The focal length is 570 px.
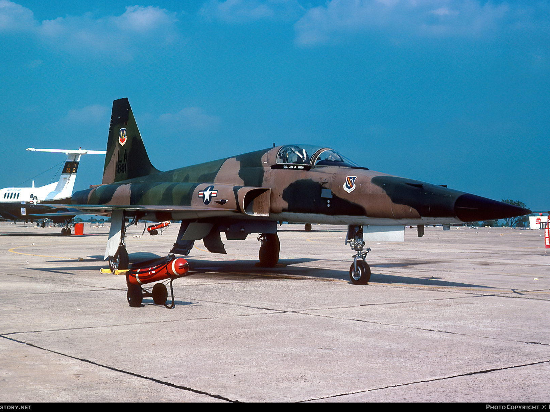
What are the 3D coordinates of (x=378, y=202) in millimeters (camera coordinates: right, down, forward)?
(1990, -62, 11007)

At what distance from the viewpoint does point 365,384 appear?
4.55 meters

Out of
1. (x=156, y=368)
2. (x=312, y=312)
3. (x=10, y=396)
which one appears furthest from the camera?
(x=312, y=312)

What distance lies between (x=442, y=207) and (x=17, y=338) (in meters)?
6.99

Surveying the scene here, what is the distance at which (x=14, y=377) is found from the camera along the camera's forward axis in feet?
15.6

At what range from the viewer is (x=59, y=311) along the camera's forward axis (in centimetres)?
828

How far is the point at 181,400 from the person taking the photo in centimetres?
415

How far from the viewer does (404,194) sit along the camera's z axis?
419 inches

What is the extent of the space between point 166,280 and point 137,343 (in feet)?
21.7

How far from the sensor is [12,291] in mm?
10528

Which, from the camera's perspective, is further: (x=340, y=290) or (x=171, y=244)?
(x=171, y=244)

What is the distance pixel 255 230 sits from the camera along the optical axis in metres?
14.3

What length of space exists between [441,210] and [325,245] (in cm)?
1945

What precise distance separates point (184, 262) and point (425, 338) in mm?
3771

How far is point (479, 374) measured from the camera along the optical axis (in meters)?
4.84

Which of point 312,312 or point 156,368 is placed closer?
point 156,368

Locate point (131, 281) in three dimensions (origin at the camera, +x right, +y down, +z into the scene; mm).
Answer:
(-2169, 1139, 8694)

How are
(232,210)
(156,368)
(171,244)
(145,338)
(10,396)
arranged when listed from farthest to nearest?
(171,244)
(232,210)
(145,338)
(156,368)
(10,396)

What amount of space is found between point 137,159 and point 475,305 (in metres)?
12.2

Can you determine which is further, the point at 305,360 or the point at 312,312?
the point at 312,312

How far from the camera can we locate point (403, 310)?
330 inches

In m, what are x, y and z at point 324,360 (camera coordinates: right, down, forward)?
(0.47, 1.46, 5.39)

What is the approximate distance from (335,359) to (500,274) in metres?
10.2
